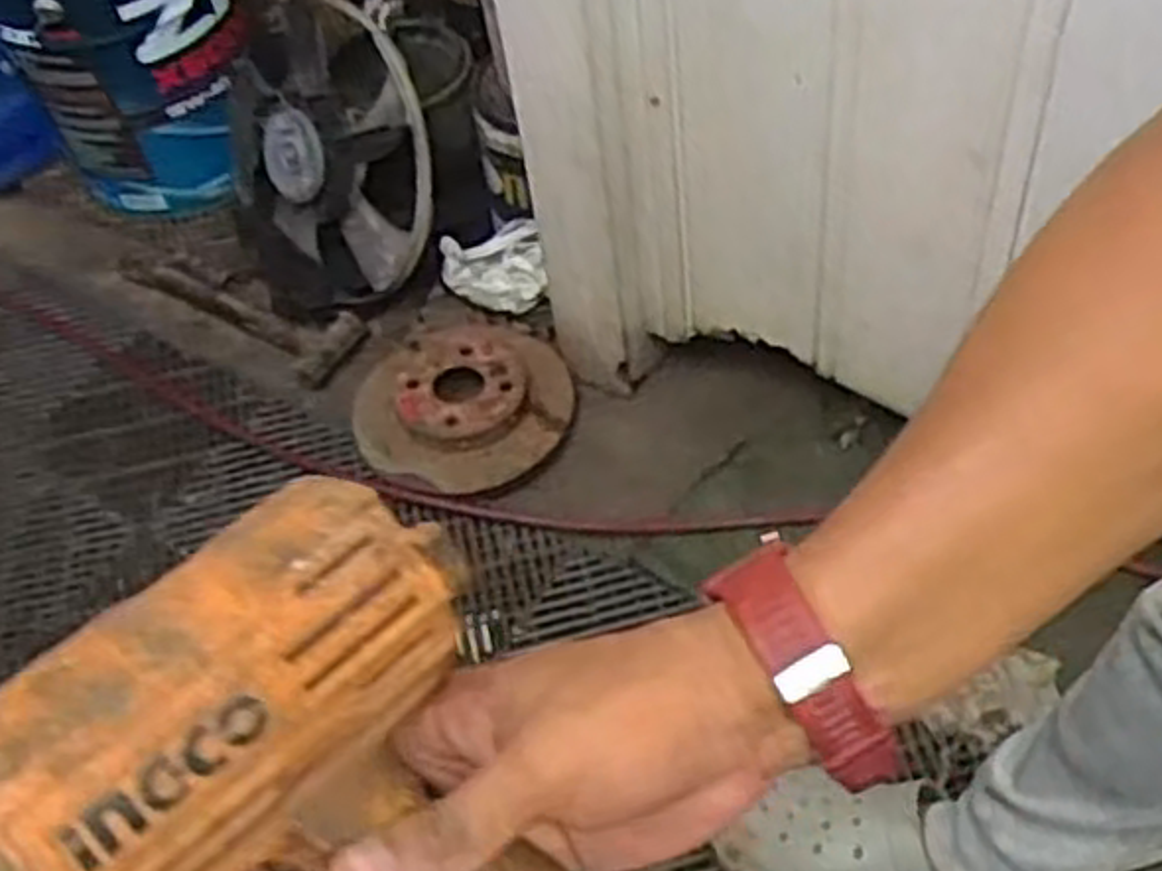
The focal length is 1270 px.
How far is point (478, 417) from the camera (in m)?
1.361
